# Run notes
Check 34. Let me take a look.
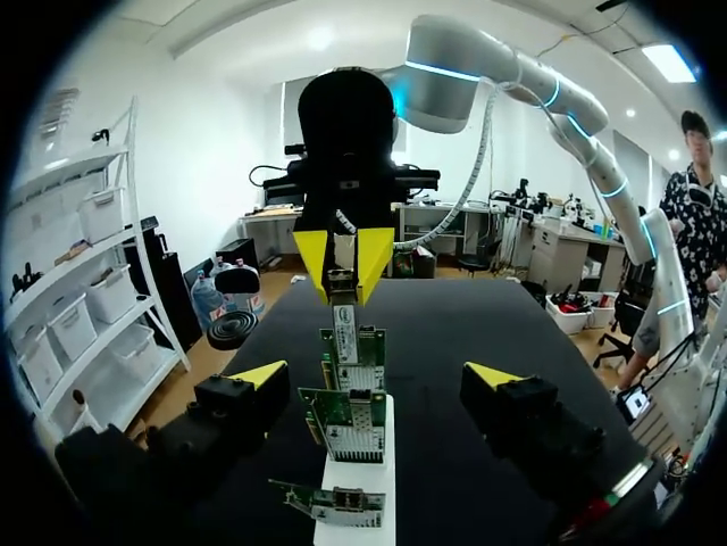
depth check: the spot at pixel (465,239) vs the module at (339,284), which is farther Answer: spot at pixel (465,239)
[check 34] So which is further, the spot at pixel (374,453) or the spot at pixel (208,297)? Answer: spot at pixel (208,297)
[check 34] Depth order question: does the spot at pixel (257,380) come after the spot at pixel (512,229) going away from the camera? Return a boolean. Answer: false
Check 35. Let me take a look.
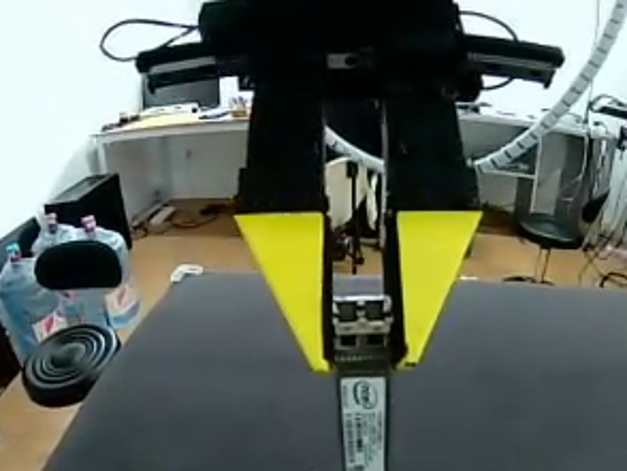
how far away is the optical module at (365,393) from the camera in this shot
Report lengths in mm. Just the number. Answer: 106
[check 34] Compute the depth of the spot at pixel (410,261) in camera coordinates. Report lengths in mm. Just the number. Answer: 2459
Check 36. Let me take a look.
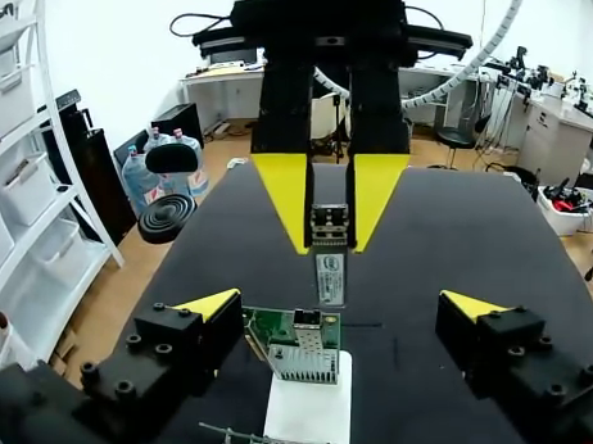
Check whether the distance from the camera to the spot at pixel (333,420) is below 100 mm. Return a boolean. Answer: false
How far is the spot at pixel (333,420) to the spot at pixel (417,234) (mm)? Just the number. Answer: 300
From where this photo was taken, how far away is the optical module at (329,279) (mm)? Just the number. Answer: 117
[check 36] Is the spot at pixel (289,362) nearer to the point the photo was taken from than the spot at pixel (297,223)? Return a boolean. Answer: false
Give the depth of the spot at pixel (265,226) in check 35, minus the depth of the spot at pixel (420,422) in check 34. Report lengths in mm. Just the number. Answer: -167
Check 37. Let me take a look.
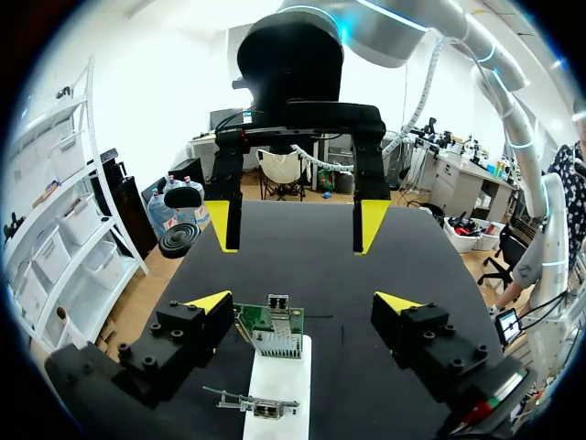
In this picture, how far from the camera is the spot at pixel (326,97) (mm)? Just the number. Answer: 123
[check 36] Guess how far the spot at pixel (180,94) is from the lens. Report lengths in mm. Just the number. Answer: 2389
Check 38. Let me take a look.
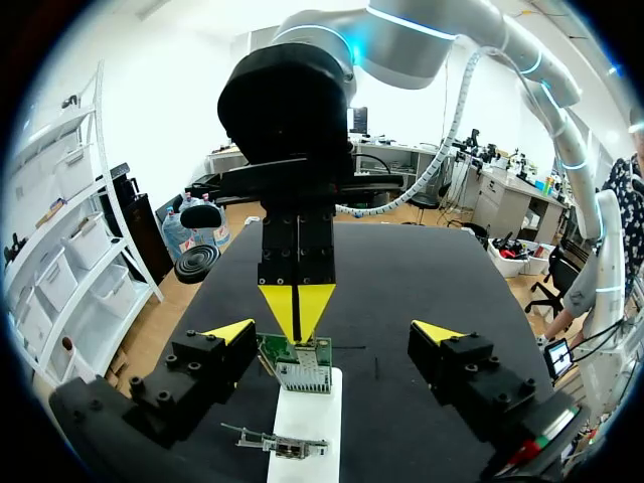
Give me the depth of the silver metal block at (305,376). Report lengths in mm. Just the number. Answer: 181
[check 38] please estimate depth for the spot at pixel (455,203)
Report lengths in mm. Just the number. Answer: 2452
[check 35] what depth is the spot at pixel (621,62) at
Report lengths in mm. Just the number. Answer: 2269
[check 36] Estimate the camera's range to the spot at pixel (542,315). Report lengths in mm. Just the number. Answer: 234
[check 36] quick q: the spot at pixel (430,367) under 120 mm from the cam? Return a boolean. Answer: false
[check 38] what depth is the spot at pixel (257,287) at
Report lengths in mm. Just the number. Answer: 386
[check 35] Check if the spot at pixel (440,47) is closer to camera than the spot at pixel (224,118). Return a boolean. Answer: true
